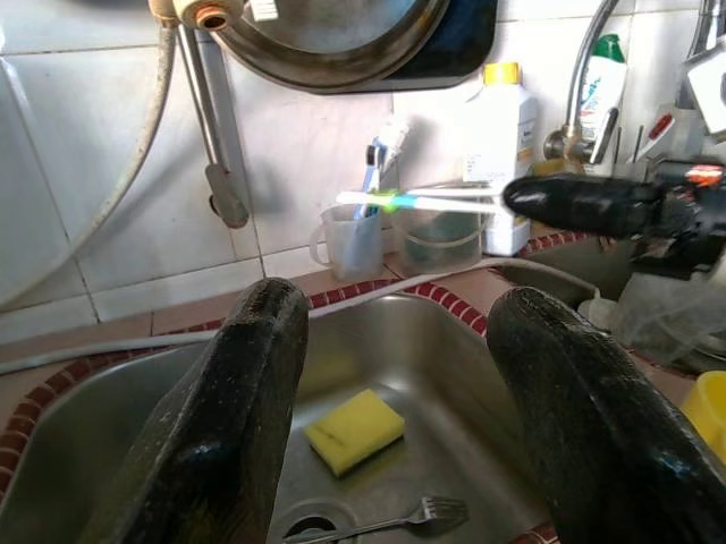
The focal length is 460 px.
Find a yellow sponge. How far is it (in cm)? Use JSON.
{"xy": [361, 425], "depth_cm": 50.6}
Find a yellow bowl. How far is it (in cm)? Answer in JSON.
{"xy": [705, 405], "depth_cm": 19.5}
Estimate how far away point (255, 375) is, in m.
0.066
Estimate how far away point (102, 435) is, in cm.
41.8
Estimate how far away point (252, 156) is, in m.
0.504
